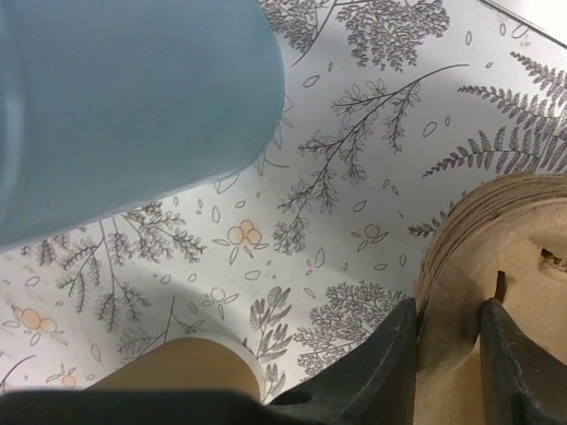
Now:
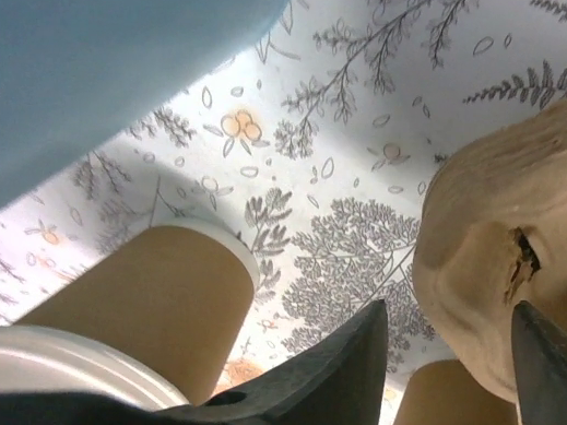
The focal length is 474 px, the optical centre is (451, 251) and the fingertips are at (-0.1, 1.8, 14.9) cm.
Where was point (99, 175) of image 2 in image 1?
[121, 305]
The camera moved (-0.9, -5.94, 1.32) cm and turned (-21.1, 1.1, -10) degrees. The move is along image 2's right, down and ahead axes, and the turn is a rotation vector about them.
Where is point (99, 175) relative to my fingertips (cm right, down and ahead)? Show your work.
Same point in image 1: (121, 305)
Lens distortion: small
Corrected for the turn = (121, 305) rotated by (21.1, -1.1, 10) degrees = (101, 64)
Shift in y = 64 - 175 = -111 px
Pixels from centre = 64 - 251 = -187 px
Depth = (focal length * move down - pixels from centre * move ahead) / shift = (474 * (-5.94) - (-187) * 1.32) / (-111) = (-2815.56 - (-246.84)) / (-111) = -2568.72 / (-111) = 23.1 cm
Right of the camera ~ -17.3 cm
Down from the camera ~ -3.8 cm
From the fingertips = (right, down, depth) - fingertips = (-17.3, -3.8, 23.1) - (-0.1, 1.8, 14.9) = (-17.2, -5.6, 8.2) cm
Between the fingers? no
